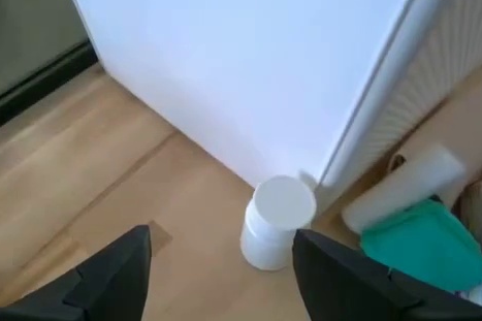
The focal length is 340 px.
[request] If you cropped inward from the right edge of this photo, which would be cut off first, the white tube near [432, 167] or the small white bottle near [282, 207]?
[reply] The white tube
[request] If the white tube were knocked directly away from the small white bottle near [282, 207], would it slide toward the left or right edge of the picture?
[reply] Right
